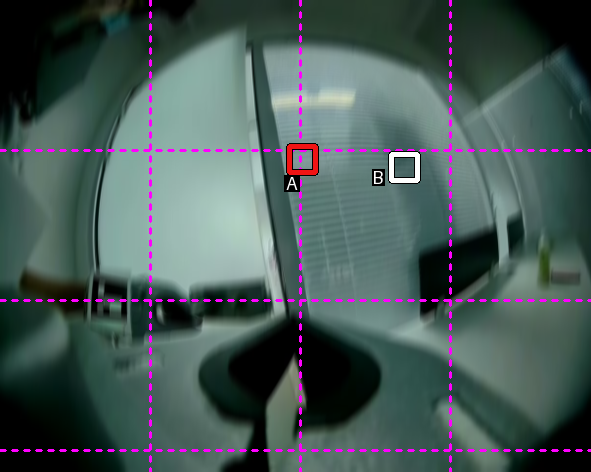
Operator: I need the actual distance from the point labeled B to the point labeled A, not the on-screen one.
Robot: I get 38.3 centimeters.
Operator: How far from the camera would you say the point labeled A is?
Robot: Depth: 42.4 centimeters.
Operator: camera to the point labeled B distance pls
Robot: It's roughly 44.8 centimeters from the lens.
